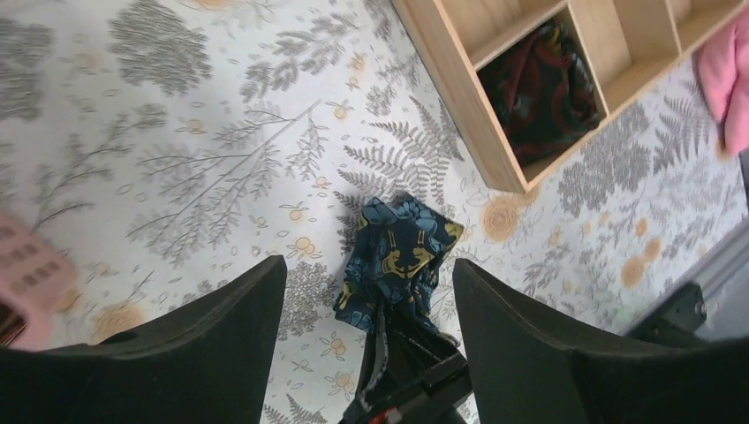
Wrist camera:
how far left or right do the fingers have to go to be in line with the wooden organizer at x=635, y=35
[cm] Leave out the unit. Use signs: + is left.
-26.3
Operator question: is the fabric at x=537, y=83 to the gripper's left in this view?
no
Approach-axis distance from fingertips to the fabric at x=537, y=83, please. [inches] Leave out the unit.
7.2
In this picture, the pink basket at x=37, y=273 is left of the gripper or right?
left
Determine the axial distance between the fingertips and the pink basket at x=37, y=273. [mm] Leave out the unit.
25
